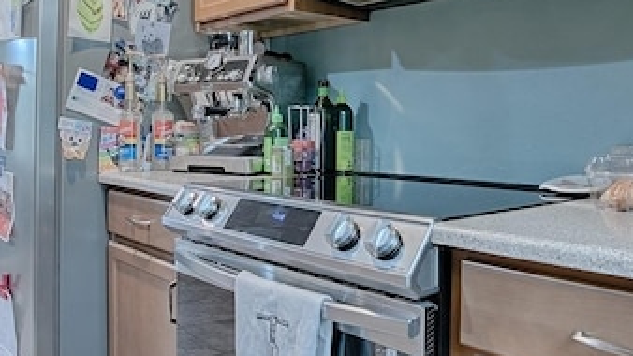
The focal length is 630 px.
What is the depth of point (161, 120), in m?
2.137
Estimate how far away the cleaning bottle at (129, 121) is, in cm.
207.0
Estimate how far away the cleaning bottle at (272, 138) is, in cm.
203.1
